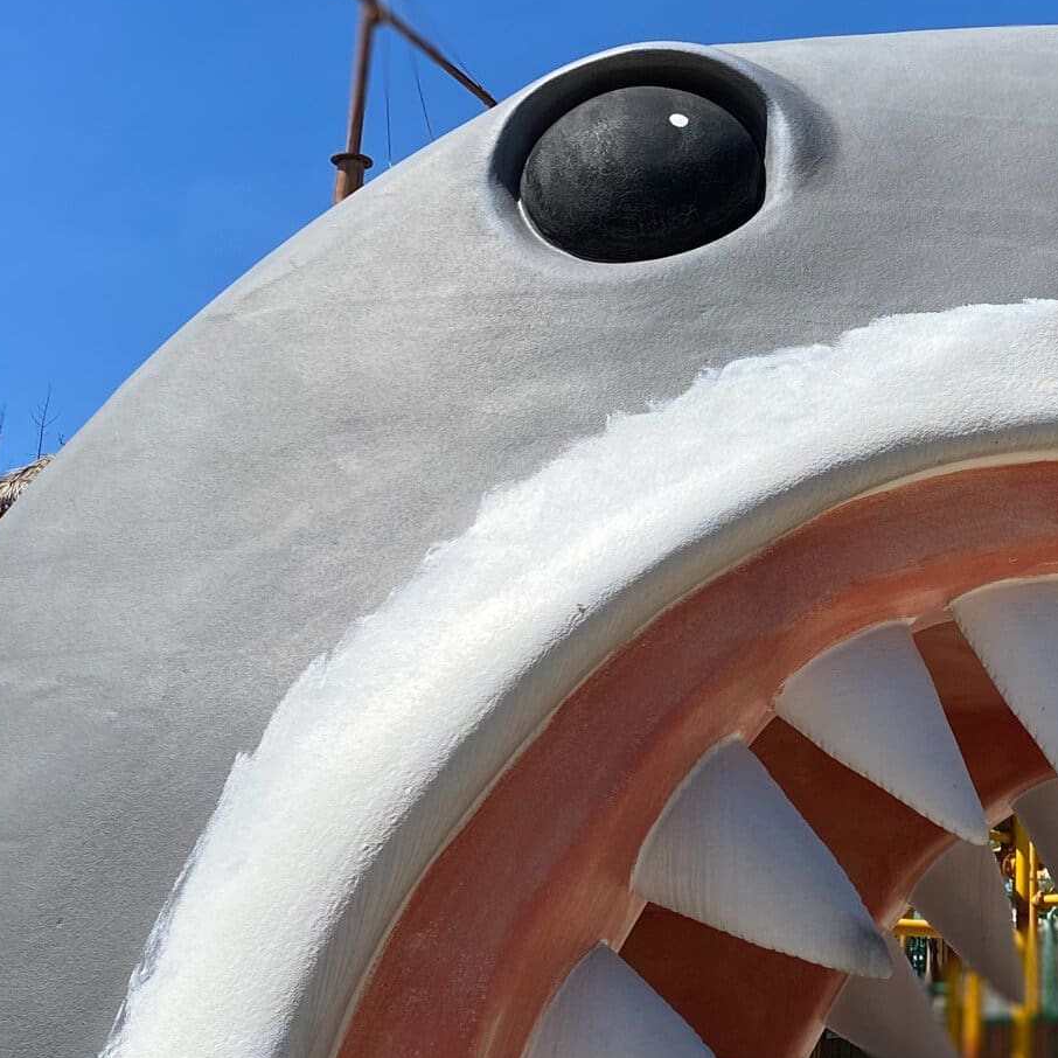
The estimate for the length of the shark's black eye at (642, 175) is 0.32m.
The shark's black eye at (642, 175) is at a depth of 3.50m.
